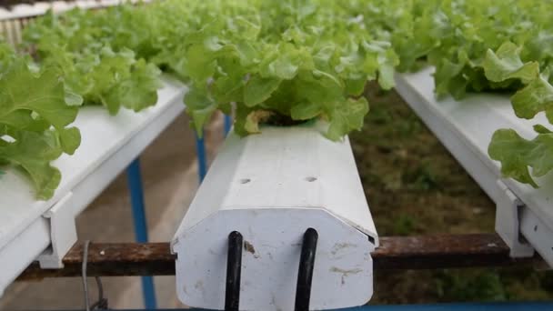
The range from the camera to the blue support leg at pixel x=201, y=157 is 2.8 metres.
